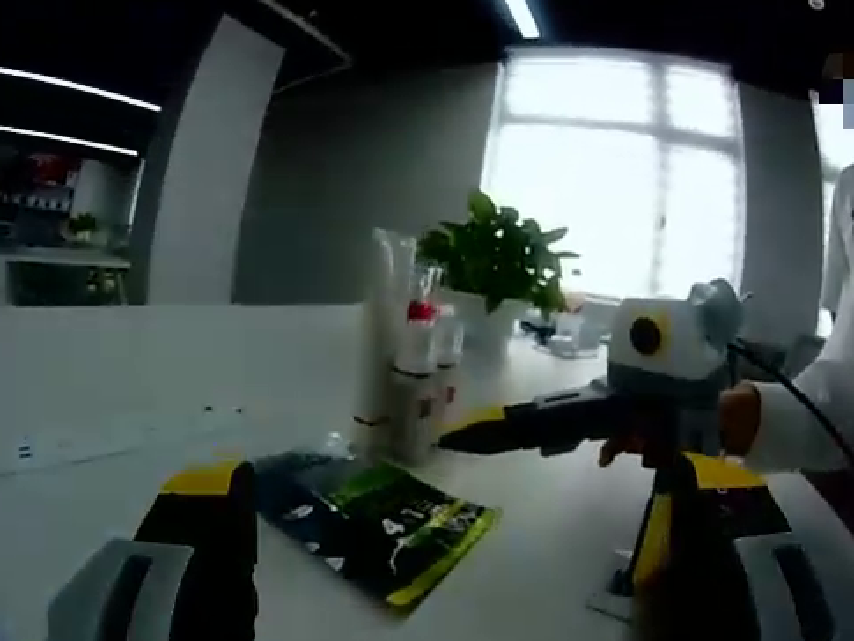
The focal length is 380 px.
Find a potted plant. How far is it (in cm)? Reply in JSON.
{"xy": [499, 259], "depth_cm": 83.9}
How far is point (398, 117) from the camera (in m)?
2.602
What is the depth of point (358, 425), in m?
0.288
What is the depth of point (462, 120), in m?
2.424
